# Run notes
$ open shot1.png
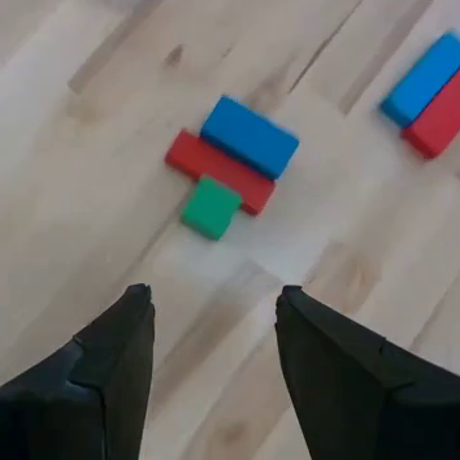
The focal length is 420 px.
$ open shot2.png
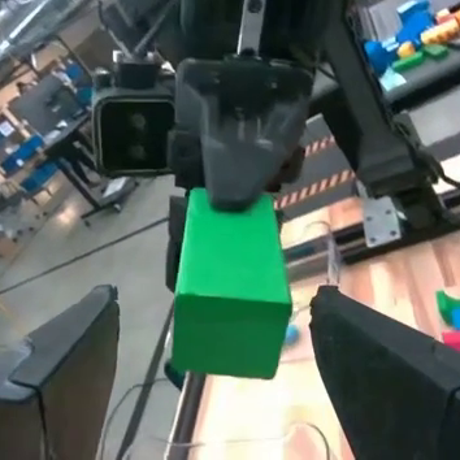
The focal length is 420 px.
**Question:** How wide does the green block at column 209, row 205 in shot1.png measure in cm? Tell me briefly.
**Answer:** Around 3.0cm, I'd say.

